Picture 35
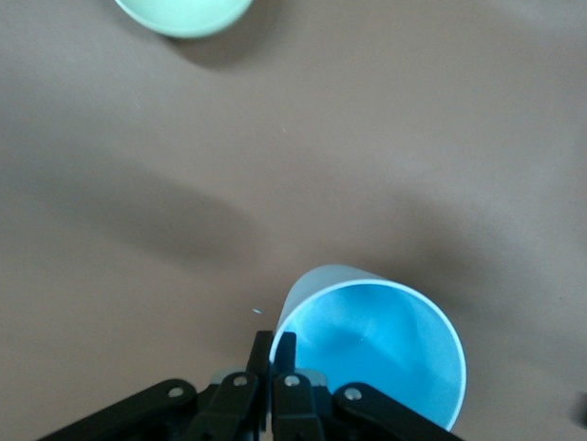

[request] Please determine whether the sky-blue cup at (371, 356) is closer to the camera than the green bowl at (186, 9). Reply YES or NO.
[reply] YES
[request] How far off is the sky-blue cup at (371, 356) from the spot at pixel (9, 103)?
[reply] 394 mm
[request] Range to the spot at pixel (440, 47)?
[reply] 367 mm
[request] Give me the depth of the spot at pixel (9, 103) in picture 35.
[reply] 353 mm
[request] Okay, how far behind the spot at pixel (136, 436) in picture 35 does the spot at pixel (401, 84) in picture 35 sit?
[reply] 274 mm
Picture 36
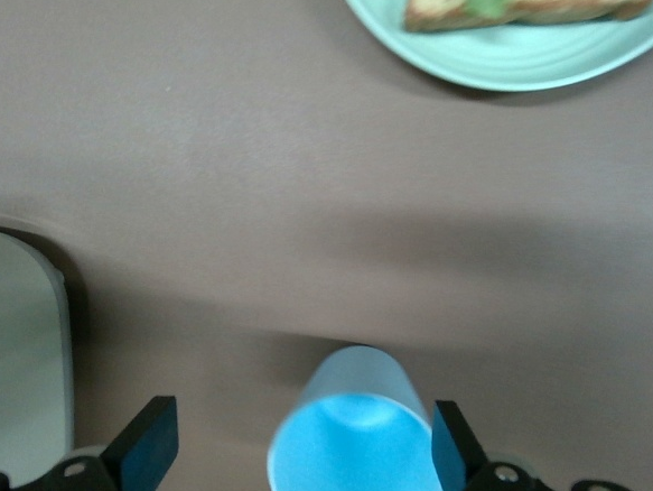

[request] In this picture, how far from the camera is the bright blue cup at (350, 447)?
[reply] 248 mm
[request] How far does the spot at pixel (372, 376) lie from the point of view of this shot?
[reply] 210 mm
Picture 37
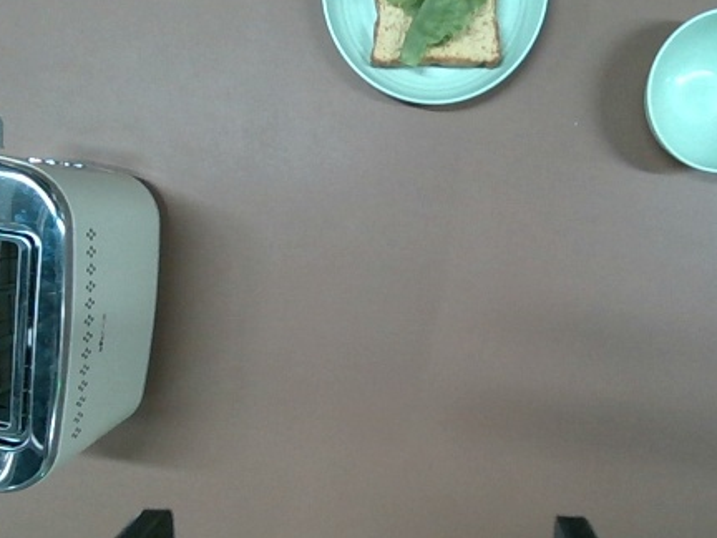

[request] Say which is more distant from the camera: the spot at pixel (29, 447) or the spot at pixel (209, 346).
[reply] the spot at pixel (209, 346)
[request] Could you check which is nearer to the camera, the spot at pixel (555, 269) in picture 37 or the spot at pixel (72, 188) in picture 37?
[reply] the spot at pixel (72, 188) in picture 37
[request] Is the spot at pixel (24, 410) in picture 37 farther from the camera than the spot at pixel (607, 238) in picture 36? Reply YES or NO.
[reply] YES
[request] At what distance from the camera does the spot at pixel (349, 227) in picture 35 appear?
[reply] 391 mm
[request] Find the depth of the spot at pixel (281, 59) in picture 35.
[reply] 359 mm
